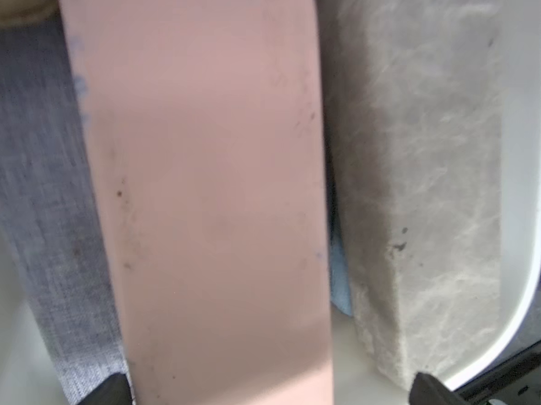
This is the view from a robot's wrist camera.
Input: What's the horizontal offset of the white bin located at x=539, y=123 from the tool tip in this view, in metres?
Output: right 0.118
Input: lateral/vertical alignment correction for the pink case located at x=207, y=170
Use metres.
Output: left 0.018, up 0.058
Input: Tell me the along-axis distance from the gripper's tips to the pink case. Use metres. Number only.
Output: 0.019
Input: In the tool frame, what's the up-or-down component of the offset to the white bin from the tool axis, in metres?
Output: up 0.059
